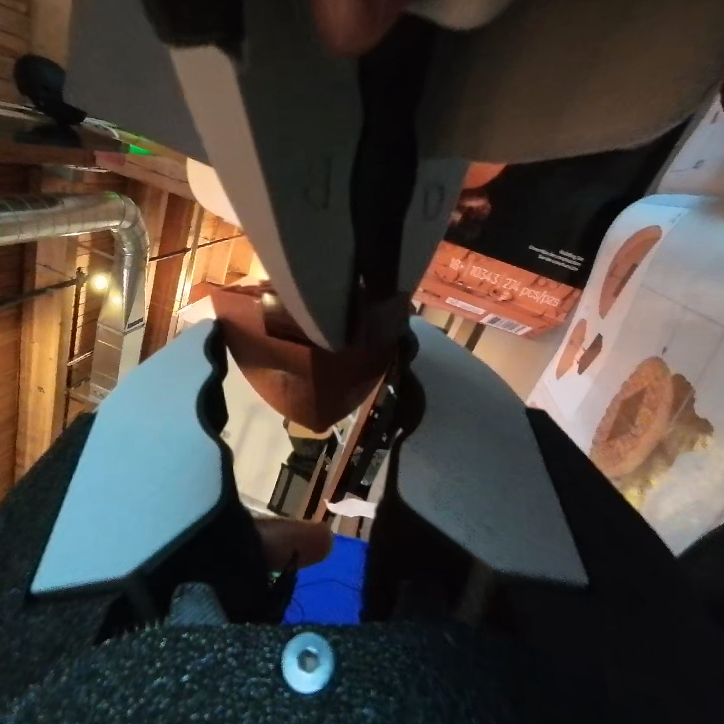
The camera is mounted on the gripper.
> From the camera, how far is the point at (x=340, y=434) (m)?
Approx. 2.297m
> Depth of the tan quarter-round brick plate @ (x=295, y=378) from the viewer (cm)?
Approx. 11.1cm
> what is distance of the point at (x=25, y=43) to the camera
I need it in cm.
Approx. 259.9cm
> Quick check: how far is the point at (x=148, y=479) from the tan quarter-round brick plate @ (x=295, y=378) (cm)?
Approx. 4.5cm
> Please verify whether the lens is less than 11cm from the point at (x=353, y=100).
Yes
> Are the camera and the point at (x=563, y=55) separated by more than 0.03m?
Yes
